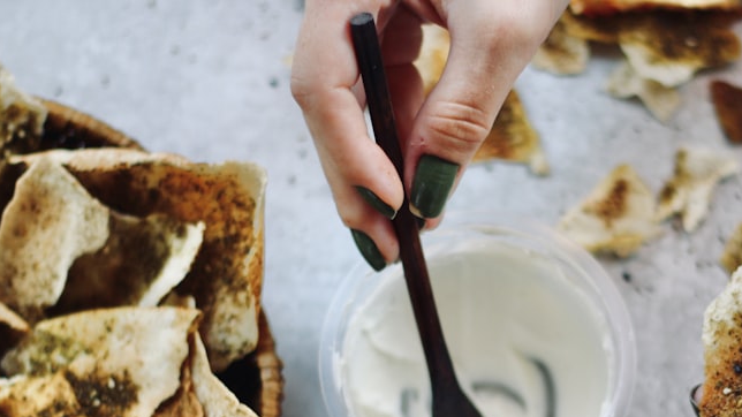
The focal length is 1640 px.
Q1. What is the Euclidean distance between the clear plastic container @ 498,355 and the spoon @ 418,286?
A1. 2.9 inches

Q2. Tell me how far into the scene the clear plastic container sits, measured from the camera.
A2. 23.9 inches

